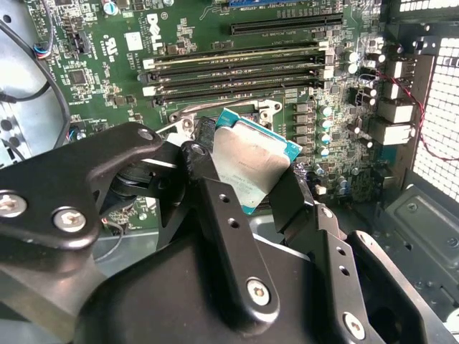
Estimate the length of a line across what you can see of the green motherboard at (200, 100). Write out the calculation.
Physical size ≈ 25.1 cm
Opposite edges: (67, 100), (348, 100)
Size in the image = 348 - 67 = 281 px
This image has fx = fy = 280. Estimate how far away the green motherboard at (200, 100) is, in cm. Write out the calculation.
Distance = focal length * physical size / size in the image = 280 * 25.1 / 281 = 25.0 cm
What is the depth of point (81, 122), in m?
0.254
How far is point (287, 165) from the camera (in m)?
0.143
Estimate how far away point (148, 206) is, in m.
0.298
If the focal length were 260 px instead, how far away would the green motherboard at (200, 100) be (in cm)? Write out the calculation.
Distance = focal length * physical size / size in the image = 260 * 25.1 / 281 = 23.2 cm
